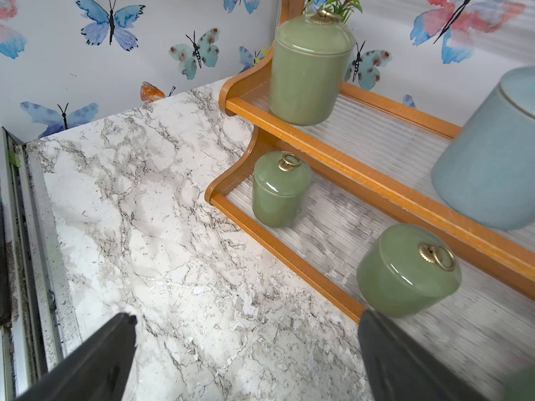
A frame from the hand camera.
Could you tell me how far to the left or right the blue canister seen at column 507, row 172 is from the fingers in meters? Right 0.18 m
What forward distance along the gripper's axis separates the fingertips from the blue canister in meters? Around 0.09 m
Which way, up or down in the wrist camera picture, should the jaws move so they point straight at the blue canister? Up
